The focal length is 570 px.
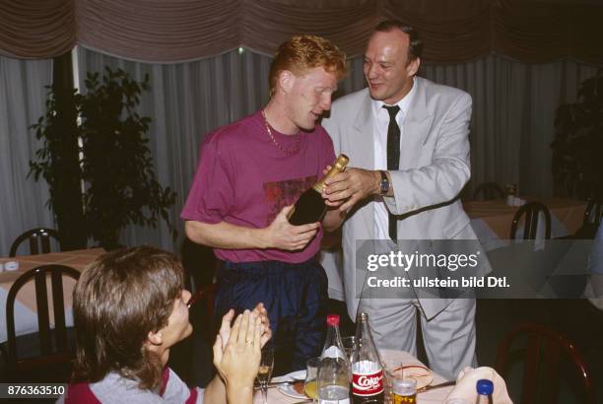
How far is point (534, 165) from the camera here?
25.8 ft

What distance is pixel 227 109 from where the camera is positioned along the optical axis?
19.3 feet

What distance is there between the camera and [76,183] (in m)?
4.77

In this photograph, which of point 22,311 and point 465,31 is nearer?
point 22,311

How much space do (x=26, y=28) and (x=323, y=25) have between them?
9.31 feet

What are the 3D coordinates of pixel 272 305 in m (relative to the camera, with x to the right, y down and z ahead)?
(-0.10, 0.37, 2.00)

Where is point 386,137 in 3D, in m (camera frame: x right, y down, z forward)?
(0.35, -0.27, 2.36)

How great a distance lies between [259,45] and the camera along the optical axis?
566cm

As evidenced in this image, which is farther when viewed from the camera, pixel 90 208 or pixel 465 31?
pixel 465 31

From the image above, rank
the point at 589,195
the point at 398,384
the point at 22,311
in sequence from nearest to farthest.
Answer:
1. the point at 398,384
2. the point at 22,311
3. the point at 589,195

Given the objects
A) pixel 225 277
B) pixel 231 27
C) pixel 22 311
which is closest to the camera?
pixel 225 277

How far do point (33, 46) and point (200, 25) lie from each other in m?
1.50

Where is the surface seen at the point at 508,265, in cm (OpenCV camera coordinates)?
(170, 52, 464)

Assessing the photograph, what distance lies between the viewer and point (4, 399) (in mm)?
3205

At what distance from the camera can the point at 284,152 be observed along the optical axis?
206cm

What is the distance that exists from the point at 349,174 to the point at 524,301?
3.79 metres

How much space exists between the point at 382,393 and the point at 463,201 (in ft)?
17.3

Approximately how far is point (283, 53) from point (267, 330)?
1.06m

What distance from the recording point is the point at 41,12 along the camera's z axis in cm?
462

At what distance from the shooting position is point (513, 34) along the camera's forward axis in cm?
716

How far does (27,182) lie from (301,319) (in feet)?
12.7

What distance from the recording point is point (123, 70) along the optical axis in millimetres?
5324
